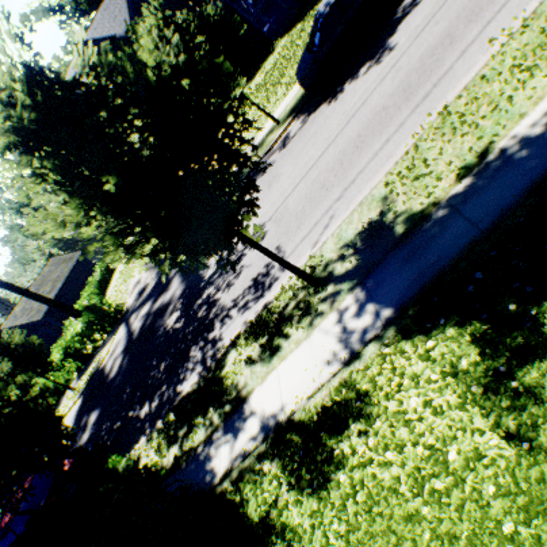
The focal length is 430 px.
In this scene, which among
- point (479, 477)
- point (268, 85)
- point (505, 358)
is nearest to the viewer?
point (479, 477)

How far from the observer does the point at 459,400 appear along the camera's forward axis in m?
4.53

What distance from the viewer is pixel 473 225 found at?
5.62m

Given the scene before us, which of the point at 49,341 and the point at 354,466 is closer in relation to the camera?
the point at 354,466

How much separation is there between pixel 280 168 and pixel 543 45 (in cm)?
893

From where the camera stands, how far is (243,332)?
9896mm

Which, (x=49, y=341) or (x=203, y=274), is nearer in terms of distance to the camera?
(x=203, y=274)

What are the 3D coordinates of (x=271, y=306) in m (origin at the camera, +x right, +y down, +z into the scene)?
(-0.05, 0.67, 9.20)

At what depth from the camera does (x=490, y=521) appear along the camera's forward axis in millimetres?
3655

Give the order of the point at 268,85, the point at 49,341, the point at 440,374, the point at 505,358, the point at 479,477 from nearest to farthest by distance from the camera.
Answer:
the point at 479,477, the point at 505,358, the point at 440,374, the point at 268,85, the point at 49,341

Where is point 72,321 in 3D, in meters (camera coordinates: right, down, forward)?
(-15.48, 3.60, 33.60)

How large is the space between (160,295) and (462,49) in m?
15.2

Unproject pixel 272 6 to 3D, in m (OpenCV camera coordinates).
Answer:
(-0.08, -26.00, 40.31)

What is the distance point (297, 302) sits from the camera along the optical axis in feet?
27.9

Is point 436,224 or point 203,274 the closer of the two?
point 436,224

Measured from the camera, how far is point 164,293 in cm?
1907

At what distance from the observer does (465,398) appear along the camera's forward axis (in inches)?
175

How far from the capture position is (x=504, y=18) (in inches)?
300

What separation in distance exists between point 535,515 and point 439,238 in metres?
3.52

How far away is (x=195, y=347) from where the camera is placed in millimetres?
12316

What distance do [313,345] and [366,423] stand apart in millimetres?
2014

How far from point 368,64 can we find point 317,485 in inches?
444

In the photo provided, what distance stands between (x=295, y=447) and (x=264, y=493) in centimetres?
82
